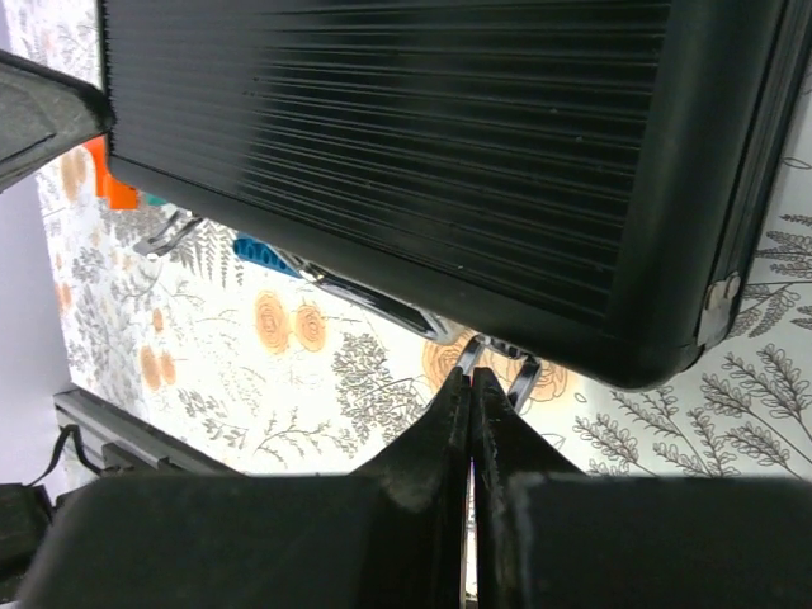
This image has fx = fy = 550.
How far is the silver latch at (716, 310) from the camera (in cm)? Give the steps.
True span ≈ 1.8 cm
Edges: (706, 347), (727, 276)
Span in pixels = √((727 - 706)² + (347 - 276)²) = 74 px
Distance from the camera = focal length · true span / span in pixels = 550 · 1.8 / 74 = 13.4 cm
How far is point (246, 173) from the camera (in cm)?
19.4
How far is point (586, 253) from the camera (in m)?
0.12
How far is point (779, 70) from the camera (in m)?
0.11
